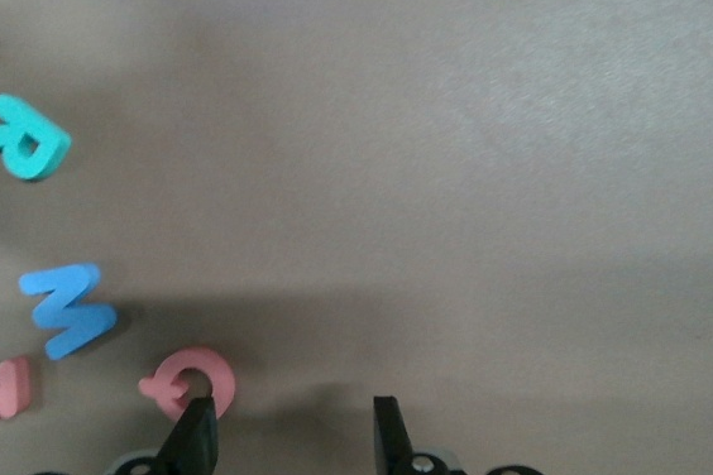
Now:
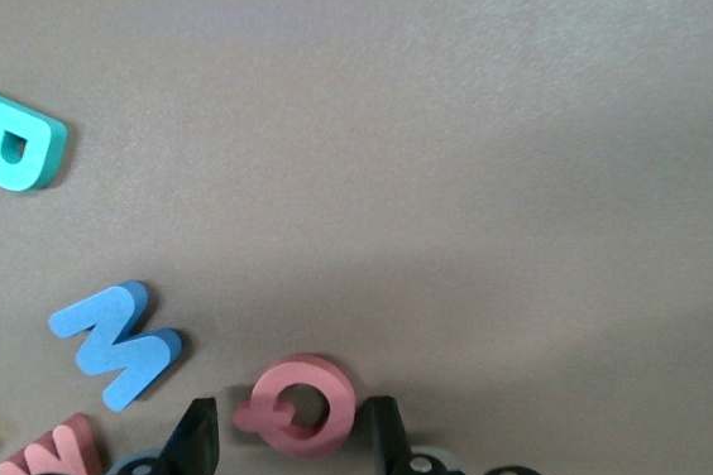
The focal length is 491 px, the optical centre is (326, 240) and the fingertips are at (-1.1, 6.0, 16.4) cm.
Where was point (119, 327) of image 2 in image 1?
[72, 296]
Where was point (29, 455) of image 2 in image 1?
out of view
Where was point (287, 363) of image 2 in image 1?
[190, 351]
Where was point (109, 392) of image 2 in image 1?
[51, 343]
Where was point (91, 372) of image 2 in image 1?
[41, 325]
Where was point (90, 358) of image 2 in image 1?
[43, 314]
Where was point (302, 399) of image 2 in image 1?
[194, 380]
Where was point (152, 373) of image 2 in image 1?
[88, 336]
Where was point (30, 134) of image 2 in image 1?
[44, 139]
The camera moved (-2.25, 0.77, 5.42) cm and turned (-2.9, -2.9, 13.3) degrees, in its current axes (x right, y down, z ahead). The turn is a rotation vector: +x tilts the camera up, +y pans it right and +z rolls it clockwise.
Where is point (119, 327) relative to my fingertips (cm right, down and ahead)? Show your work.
Same point in image 1: (72, 296)
Lens distortion: small
Corrected for the turn = (72, 296) rotated by (2.9, 2.9, -13.3) degrees = (120, 322)
Parallax in y = 322 - 327 = -5 px, too small to triangulate
Estimated depth ≈ 15.5 cm
Right of the camera = (x - centre x) × depth / focal length = (119 - 326) × 15.5 / 491 = -6.5 cm
Down from the camera = (y - centre y) × depth / focal length = (327 - 240) × 15.5 / 491 = 2.7 cm
Offset = (right, down, depth) - fingertips = (-6.5, 2.7, 15.5) - (-1.1, 6.0, 16.4) = (-5.4, -3.3, -0.9) cm
Is that point where the fingertips would close? no
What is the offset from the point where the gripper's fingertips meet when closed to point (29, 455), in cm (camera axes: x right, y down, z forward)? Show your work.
Same point in image 1: out of view, so can't triangulate
Estimated depth ≈ 16.6 cm
Right of the camera ≈ -10.2 cm
Down from the camera ≈ 7.4 cm
Offset = (right, down, depth) - fingertips = (-10.2, 7.4, 16.6) - (-1.1, 6.0, 16.4) = (-9.1, 1.4, 0.2) cm
Is that point where the fingertips would close? no
